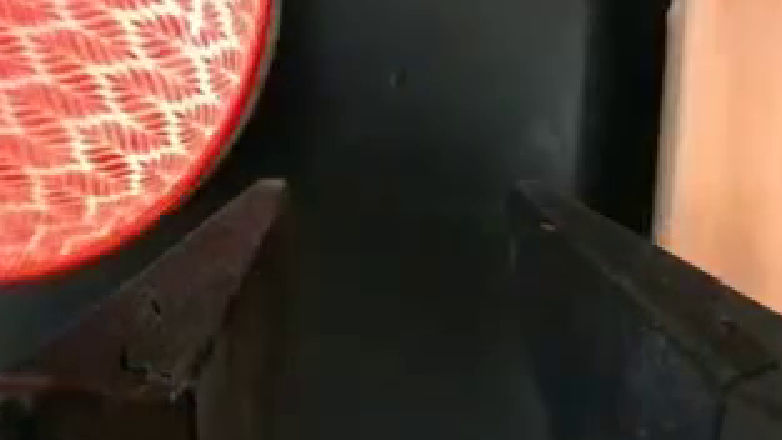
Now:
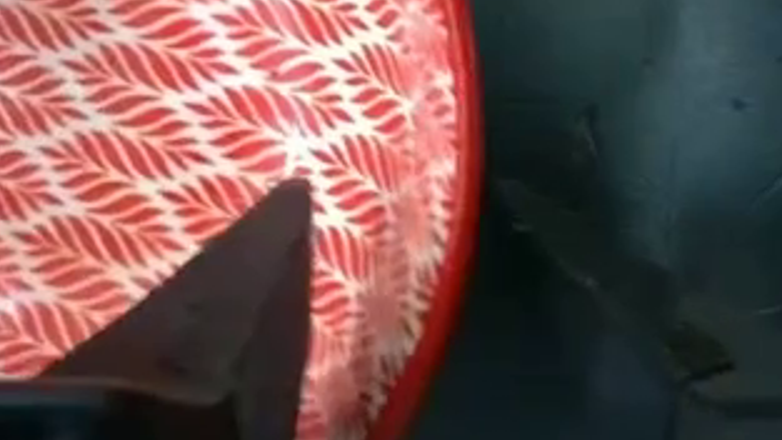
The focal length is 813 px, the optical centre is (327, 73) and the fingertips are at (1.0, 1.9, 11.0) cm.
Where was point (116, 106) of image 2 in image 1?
[82, 15]
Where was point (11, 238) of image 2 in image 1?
[0, 92]
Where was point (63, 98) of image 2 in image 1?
[49, 6]
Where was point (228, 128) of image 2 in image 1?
[152, 38]
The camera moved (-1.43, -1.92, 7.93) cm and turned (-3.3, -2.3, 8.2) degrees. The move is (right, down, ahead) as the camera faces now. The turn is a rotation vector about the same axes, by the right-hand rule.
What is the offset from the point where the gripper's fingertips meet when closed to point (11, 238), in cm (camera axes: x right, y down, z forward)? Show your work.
Match in image 1: (0, 92)
Lens distortion: small
Without the rotation = (0, 92) rotated by (3.3, 2.3, -8.2) degrees = (40, 89)
Shift in y = 89 − 238 = -149 px
Pixels from centre = 89 − 73 = 16 px
Depth = (focal length × move down − pixels from centre × move ahead) ÷ shift = (813 × (-1.92) − 16 × 7.93) ÷ (-149) = (-1560.96 − 126.88) ÷ (-149) = -1687.84 ÷ (-149) = 11.3 cm
Right of the camera = (x − centre x) × depth ÷ focal length = (11 − 327) × 11.3 ÷ 813 = -4.4 cm
Down from the camera = (y − centre y) × depth ÷ focal length = (238 − 73) × 11.3 ÷ 813 = 2.3 cm
From the fingertips = (right, down, depth) − fingertips = (-4.4, 2.3, 11.3) − (1.0, 1.9, 11.0) = (-5.4, 0.4, 0.3) cm
Would closing now pinch that exact spot? no
